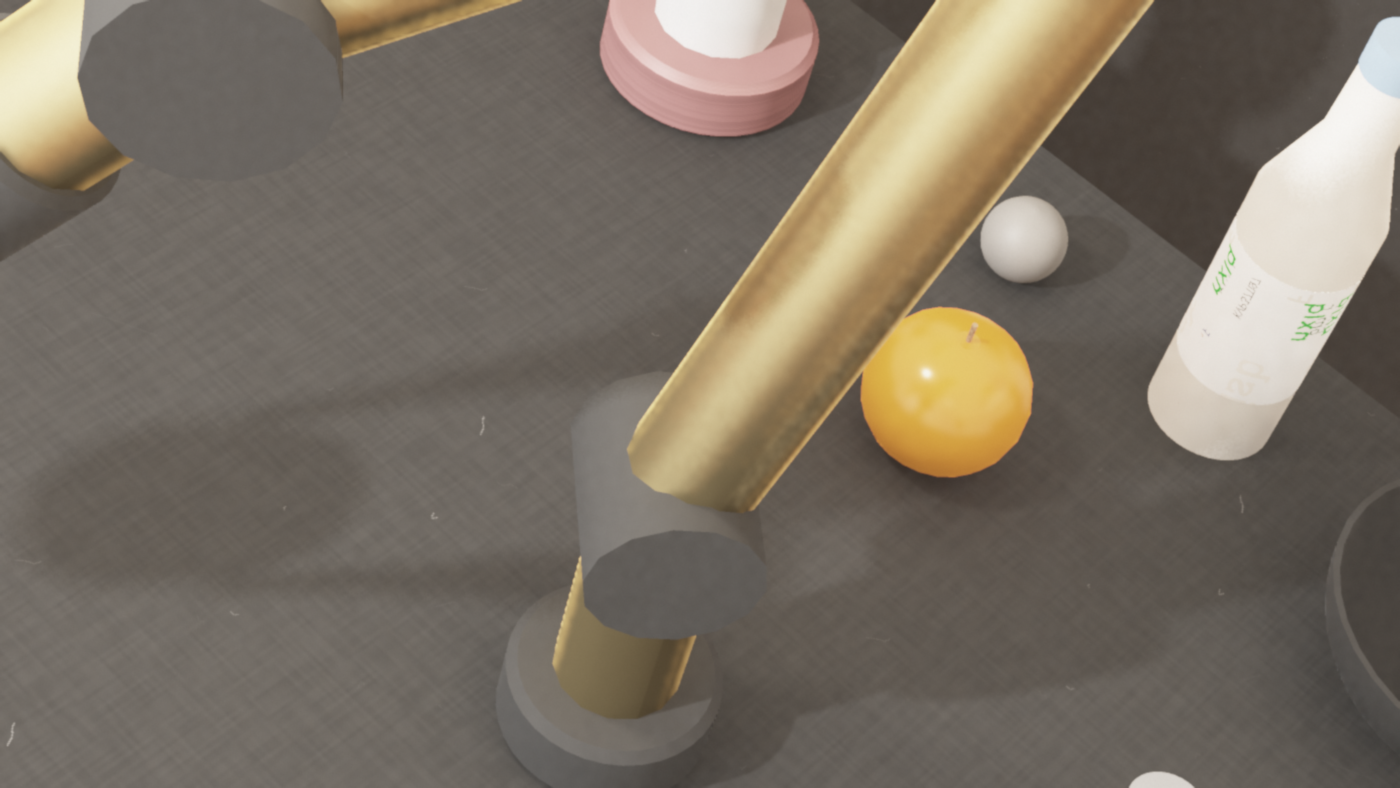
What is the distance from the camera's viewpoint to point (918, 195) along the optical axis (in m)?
0.758

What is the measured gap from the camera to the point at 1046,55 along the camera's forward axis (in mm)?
717

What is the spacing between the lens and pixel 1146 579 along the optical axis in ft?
3.632

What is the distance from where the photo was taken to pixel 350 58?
3.999 feet

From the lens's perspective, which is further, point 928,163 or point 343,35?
point 928,163

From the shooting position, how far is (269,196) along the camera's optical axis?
1.149m

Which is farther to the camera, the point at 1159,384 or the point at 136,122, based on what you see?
the point at 1159,384

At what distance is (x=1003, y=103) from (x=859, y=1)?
1.122 metres

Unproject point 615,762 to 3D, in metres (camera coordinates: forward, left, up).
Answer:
(0.953, 0.032, -0.139)

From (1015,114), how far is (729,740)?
1.184ft

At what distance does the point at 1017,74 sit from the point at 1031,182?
0.543m

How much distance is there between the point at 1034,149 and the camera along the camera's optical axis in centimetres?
75.8

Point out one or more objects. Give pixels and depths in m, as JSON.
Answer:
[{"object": "bottle", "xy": [1285, 269], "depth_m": 1.072}]

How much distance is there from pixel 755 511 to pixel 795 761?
161mm

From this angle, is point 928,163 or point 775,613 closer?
point 928,163

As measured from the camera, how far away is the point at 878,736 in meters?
1.024

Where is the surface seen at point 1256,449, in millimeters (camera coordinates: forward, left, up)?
(1167, -257, -26)

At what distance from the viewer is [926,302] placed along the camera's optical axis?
1191 millimetres
